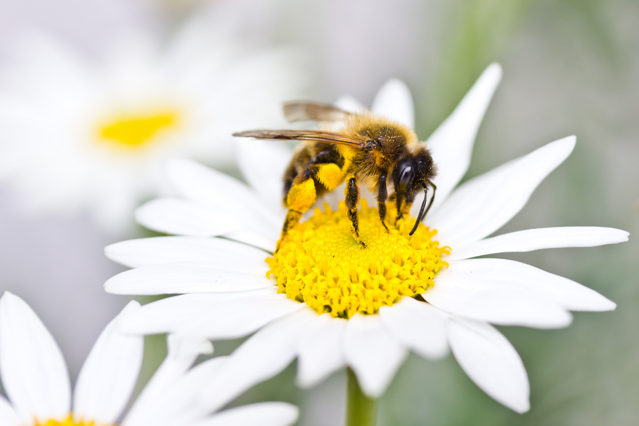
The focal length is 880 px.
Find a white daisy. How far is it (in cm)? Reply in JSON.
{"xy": [358, 279], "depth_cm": 6.0}
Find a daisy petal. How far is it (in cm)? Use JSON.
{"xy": [540, 240], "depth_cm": 5.8}
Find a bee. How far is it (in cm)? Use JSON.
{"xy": [352, 163], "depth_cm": 6.7}
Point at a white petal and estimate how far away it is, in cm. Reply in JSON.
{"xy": [210, 315], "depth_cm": 5.5}
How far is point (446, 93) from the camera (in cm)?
8.4
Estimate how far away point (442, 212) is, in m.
0.069
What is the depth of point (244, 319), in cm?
5.5
